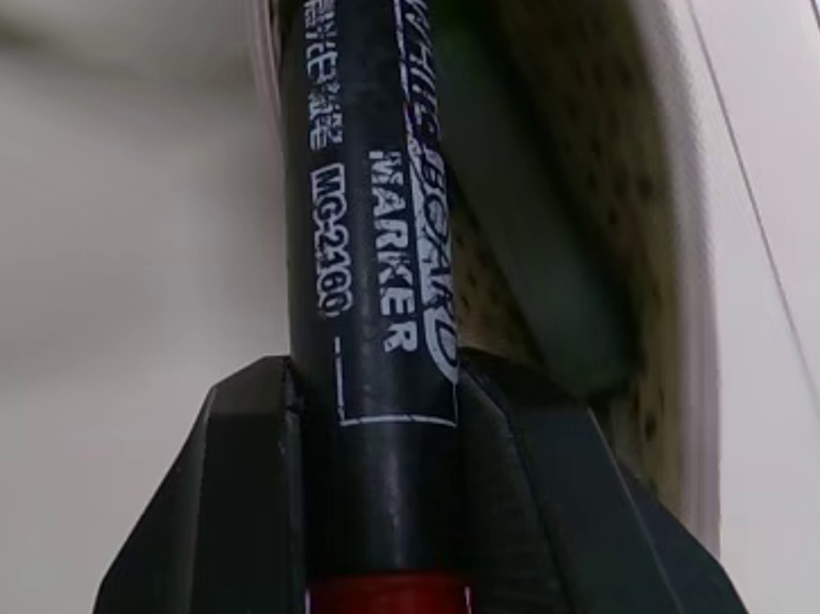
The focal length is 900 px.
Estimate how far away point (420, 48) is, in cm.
10.8
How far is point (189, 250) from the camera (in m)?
0.170
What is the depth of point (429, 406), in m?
0.088
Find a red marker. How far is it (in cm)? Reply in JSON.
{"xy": [368, 245], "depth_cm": 9.4}
